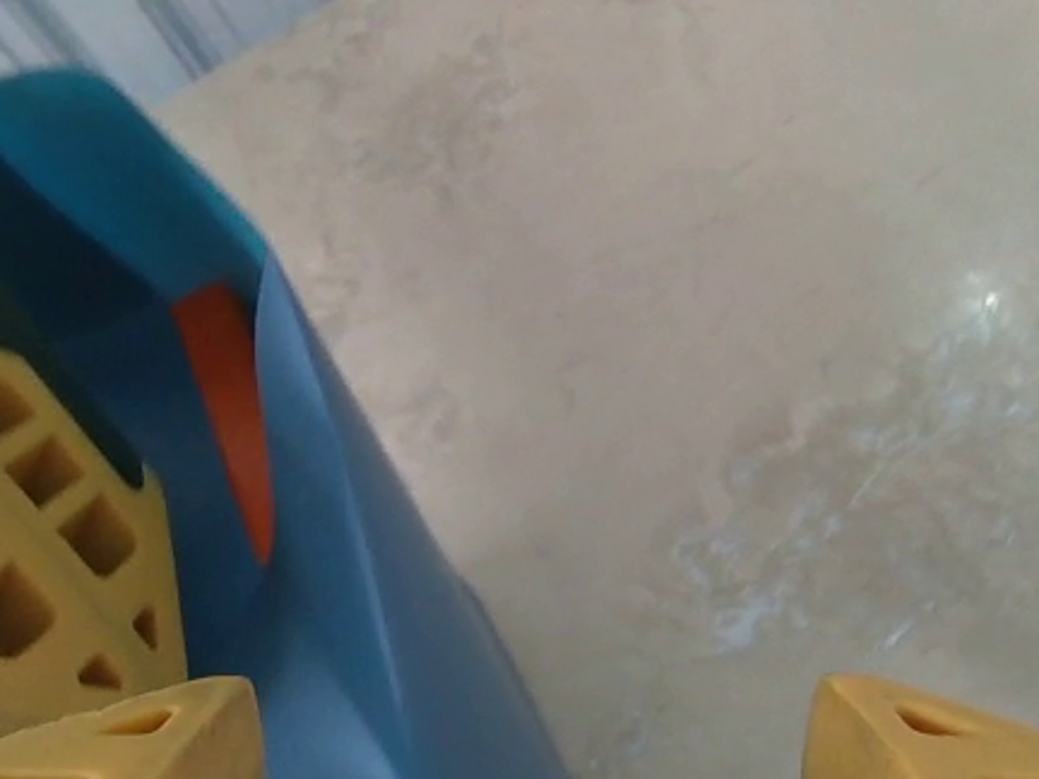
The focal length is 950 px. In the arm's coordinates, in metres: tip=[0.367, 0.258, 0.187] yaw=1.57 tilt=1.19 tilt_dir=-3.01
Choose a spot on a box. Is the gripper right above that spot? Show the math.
Box: pixel (222, 421)
Spot straight below the gripper: below the picture
Offset right in the picture ≈ -0.073 m
Offset up in the picture ≈ 0.076 m
Picture right, in the arm's axes = (cos(yaw), sin(yaw)) = (cos(1.57), sin(1.57)) = (0.001, 1.000)
Picture up, in the arm's axes = (-sin(yaw), cos(yaw)) = (-1.000, 0.001)
Move = offset right × picture right + offset up × picture up = -0.073 × (0.001, 1.000) + 0.076 × (-1.000, 0.001) = (-0.076, -0.073) m
Target = tip + move = (0.367, 0.258) + (-0.076, -0.073) = (0.291, 0.185) m
Length of the move = √((-0.076)² + (-0.073)²) = 0.105 m
Lined up (within 0.02 m)? 0.105 ≥ 0.02, so no
